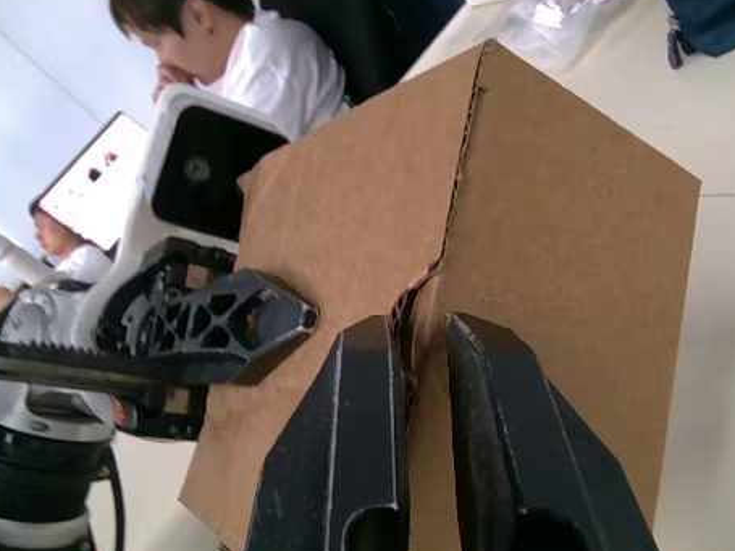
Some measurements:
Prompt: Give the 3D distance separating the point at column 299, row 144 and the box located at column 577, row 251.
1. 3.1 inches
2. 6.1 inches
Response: 1

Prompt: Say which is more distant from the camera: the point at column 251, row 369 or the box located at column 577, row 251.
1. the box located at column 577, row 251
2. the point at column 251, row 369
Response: 2

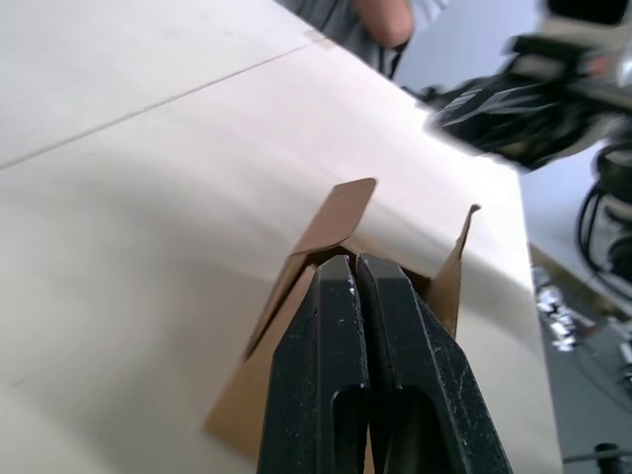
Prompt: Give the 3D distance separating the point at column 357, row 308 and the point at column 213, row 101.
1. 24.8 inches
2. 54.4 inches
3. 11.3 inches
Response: 3

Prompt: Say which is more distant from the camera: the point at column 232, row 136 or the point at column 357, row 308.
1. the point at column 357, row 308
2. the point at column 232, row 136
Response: 2

